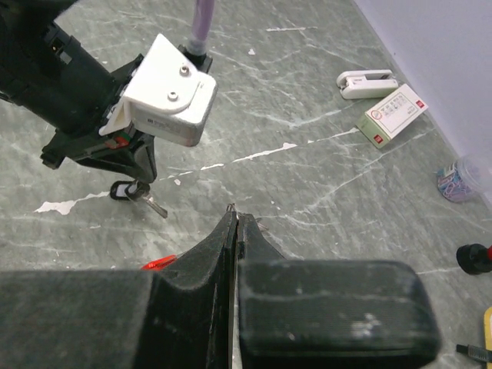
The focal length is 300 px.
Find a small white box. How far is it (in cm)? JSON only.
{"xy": [397, 111], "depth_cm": 46.2}
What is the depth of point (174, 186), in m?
0.367
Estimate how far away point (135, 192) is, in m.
0.320
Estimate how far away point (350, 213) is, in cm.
41.2
